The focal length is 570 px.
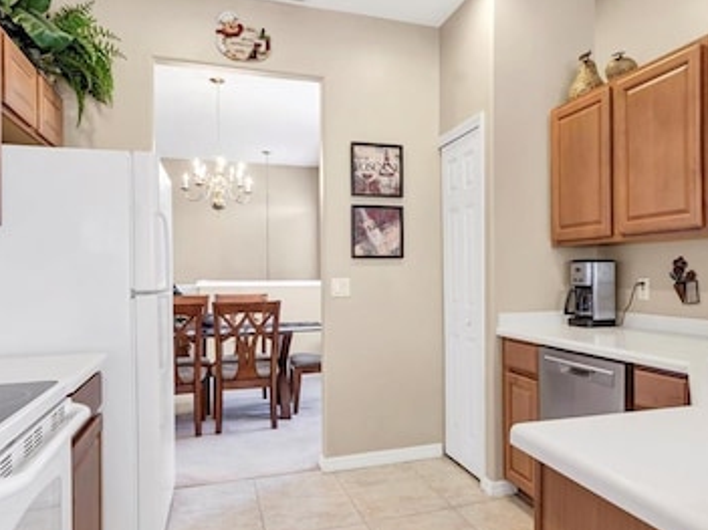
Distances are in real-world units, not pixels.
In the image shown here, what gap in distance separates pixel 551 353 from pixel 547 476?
161 cm

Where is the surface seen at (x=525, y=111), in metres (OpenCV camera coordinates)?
(0.95, -0.84, 3.04)

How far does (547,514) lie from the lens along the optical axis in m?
0.97

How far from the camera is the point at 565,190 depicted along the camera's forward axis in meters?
2.92

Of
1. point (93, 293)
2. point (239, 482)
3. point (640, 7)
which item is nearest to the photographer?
point (93, 293)

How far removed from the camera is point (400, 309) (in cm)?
359

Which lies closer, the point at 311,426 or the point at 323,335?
the point at 323,335

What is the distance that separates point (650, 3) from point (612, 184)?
1027 mm

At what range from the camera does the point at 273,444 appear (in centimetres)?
408

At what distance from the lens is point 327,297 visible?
3525 mm

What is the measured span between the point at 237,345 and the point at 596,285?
2.82m

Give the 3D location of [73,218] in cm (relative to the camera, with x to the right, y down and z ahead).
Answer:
(-108, -18, 241)

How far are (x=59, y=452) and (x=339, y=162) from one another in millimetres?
2398

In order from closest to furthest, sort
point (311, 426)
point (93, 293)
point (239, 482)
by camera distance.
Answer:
point (93, 293)
point (239, 482)
point (311, 426)

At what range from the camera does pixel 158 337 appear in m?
2.55

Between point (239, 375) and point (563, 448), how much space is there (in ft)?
12.8

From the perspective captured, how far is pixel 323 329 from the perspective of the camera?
3.50 m

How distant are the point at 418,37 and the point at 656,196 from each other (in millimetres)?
2010

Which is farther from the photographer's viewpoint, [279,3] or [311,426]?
[311,426]

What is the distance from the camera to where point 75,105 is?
126 inches

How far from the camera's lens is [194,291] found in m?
7.63

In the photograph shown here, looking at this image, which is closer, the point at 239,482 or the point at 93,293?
the point at 93,293

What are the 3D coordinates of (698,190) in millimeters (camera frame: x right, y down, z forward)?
(1384, -300, 2114)
